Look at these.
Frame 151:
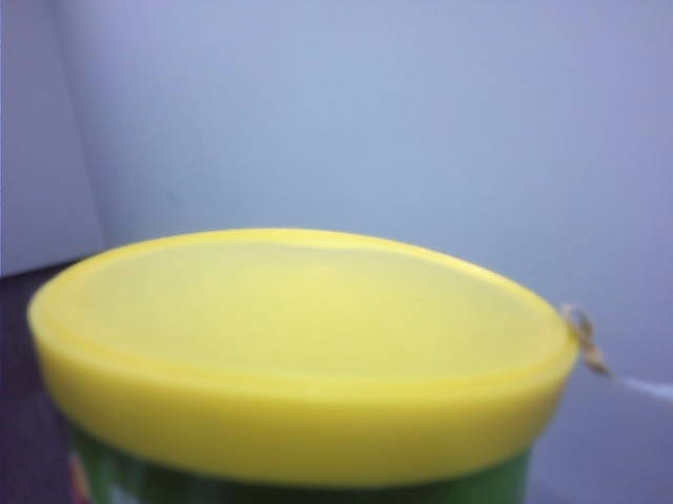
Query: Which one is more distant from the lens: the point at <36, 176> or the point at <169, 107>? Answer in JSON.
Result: {"value": "point at <36, 176>"}
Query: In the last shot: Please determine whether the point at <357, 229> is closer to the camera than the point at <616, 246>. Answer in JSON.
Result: {"value": false}
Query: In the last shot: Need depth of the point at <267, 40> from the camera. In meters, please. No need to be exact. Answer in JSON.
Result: {"value_m": 0.9}
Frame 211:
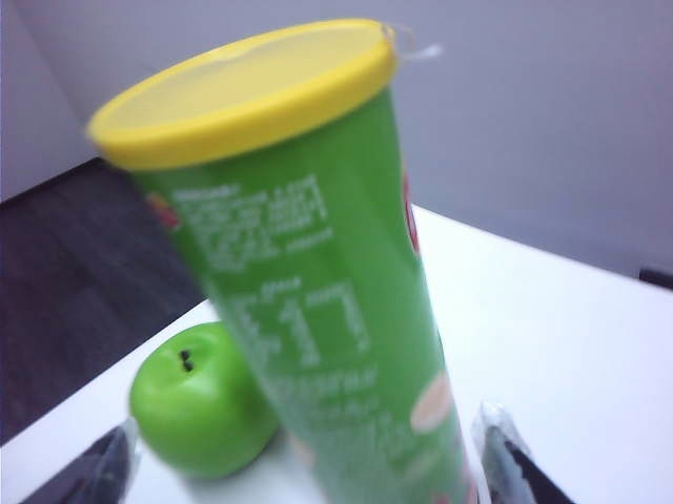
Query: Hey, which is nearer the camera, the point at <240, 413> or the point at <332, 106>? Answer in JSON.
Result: {"value": "point at <332, 106>"}
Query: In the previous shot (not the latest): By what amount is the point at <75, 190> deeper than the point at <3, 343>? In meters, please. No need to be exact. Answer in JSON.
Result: {"value_m": 0.7}
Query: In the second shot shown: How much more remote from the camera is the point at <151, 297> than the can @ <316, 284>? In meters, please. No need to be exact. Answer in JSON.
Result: {"value_m": 1.5}
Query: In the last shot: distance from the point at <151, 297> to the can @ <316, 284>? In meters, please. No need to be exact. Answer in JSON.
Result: {"value_m": 1.6}
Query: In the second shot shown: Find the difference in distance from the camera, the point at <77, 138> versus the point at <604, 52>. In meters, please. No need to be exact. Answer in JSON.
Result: {"value_m": 2.2}
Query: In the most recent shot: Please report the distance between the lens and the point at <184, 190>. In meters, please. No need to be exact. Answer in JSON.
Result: {"value_m": 0.1}
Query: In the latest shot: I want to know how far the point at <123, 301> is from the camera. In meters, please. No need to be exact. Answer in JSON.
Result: {"value_m": 1.6}
